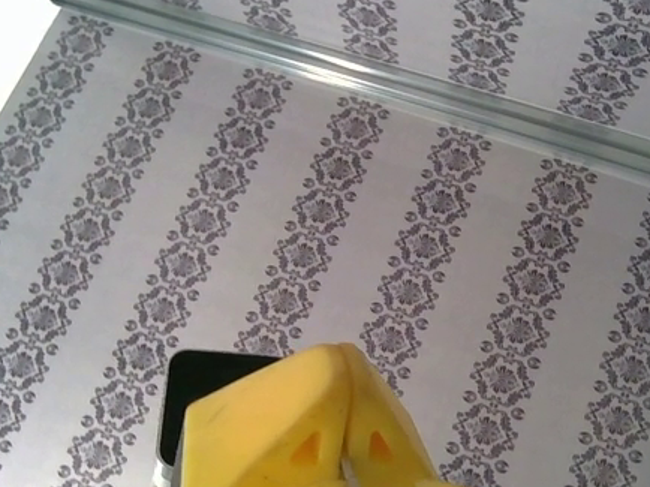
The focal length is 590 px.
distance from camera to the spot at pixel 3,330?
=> 74.3 cm
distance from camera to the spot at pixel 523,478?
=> 60.3 cm
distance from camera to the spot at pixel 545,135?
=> 70.0 cm
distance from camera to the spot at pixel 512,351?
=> 64.6 cm
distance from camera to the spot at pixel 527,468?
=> 60.5 cm
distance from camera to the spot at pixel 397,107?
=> 76.0 cm
